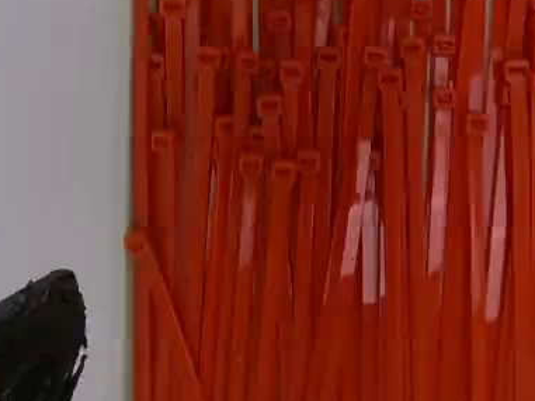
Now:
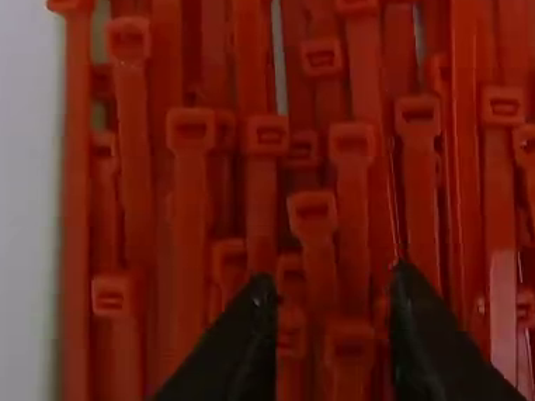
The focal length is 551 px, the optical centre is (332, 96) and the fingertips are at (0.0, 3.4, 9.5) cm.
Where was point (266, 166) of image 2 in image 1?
[245, 80]
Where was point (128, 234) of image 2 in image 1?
[169, 110]
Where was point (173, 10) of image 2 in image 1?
out of view
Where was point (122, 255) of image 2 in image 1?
[166, 121]
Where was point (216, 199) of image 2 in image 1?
[219, 94]
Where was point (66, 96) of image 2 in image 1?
[134, 33]
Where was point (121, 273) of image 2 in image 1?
[166, 130]
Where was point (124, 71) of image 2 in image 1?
[170, 23]
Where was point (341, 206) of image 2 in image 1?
[284, 104]
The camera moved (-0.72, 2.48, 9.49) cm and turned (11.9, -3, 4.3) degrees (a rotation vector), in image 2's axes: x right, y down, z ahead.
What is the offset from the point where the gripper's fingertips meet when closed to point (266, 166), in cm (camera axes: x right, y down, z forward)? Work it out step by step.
Same point in image 1: (245, 80)
Lens distortion: small
Corrected for the turn = (245, 80) rotated by (-11.9, 3, -4.3) degrees = (277, 201)
Shift in y = 201 - 166 = 35 px
Pixels from centre = 201 - 96 = 105 px
Depth = (focal length * move down - pixels from centre * move ahead) / shift = (551 * 2.48 - 105 * 9.49) / 35 = (1366.48 - 996.45) / 35 = 370.03 / 35 = 10.6 cm
Right of the camera = (x - centre x) * depth / focal length = (266 - 332) * 10.6 / 551 = -1.3 cm
Down from the camera = (y - centre y) * depth / focal length = (166 - 96) * 10.6 / 551 = 1.3 cm
Offset = (right, down, depth) - fingertips = (-1.3, 1.3, 10.6) - (0.0, 3.4, 9.5) = (-1.3, -2.1, 1.1) cm
Would closing now pinch that exact spot? no
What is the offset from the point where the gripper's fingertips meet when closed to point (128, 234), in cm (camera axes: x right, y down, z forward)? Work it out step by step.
Same point in image 1: (169, 110)
Lens distortion: small
Corrected for the turn = (169, 110) rotated by (-11.9, 3, -4.3) degrees = (202, 237)
Shift in x = 202 - 128 = 74 px
Pixels from centre = 202 - 332 = -130 px
Depth = (focal length * move right - pixels from centre * move ahead) / shift = (551 * (-0.72) - (-130) * 9.49) / 74 = (-396.72 - (-1233.7)) / 74 = 836.98 / 74 = 11.3 cm
Right of the camera = (x - centre x) * depth / focal length = (128 - 332) * 11.3 / 551 = -4.2 cm
Down from the camera = (y - centre y) * depth / focal length = (234 - 96) * 11.3 / 551 = 2.8 cm
Offset = (right, down, depth) - fingertips = (-4.2, 2.8, 11.3) - (0.0, 3.4, 9.5) = (-4.2, -0.6, 1.8) cm
Would closing now pinch that exact spot? no
